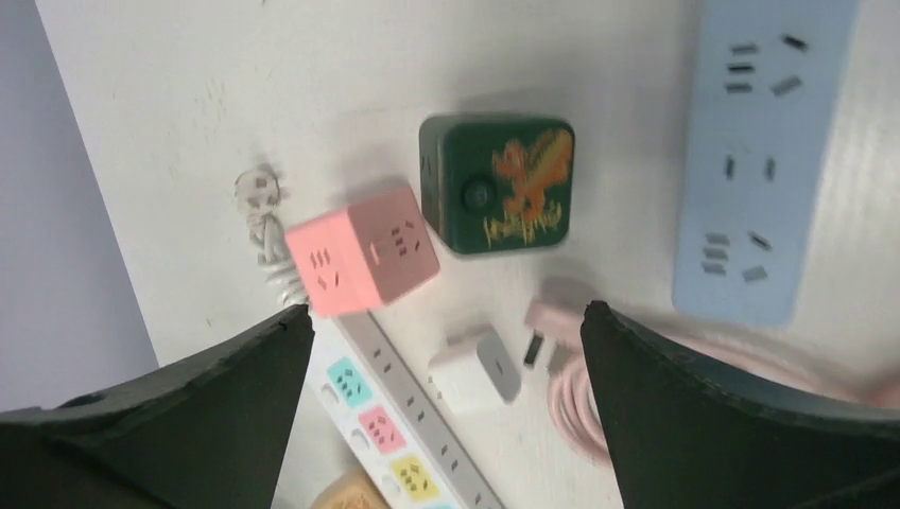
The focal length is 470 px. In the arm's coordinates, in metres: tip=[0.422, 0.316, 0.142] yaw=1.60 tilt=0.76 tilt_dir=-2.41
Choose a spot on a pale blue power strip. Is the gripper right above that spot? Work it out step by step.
Pale blue power strip: at (773, 47)
Going straight down, the gripper lands at: (526, 251)
Offset right in the picture ≈ 0.075 m
Offset up in the picture ≈ 0.079 m
Picture right, in the arm's axes = (cos(yaw), sin(yaw)) = (cos(1.60), sin(1.60)) = (-0.029, 1.000)
Picture up, in the arm's axes = (-sin(yaw), cos(yaw)) = (-1.000, -0.029)
Move = offset right * picture right + offset up * picture up = 0.075 * (-0.029, 1.000) + 0.079 * (-1.000, -0.029) = (-0.081, 0.073) m
Target = tip + move = (0.422, 0.316) + (-0.081, 0.073) = (0.341, 0.389) m
Length of the move = sqrt((-0.081)^2 + 0.073^2) = 0.109 m
Lined up (within 0.02 m)? 0.109 >= 0.02, so no
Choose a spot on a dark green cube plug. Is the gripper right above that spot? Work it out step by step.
Dark green cube plug: at (498, 156)
Going straight down, the gripper lands at: (526, 251)
Offset right in the picture ≈ -0.010 m
Offset up in the picture ≈ 0.041 m
Picture right, in the arm's axes = (cos(yaw), sin(yaw)) = (cos(1.60), sin(1.60)) = (-0.029, 1.000)
Picture up, in the arm's axes = (-sin(yaw), cos(yaw)) = (-1.000, -0.029)
Move = offset right * picture right + offset up * picture up = -0.010 * (-0.029, 1.000) + 0.041 * (-1.000, -0.029) = (-0.041, -0.011) m
Target = tip + move = (0.422, 0.316) + (-0.041, -0.011) = (0.381, 0.305) m
Length of the move = sqrt((-0.041)^2 + (-0.011)^2) = 0.042 m
Lined up (within 0.02 m)? 0.042 >= 0.02, so no
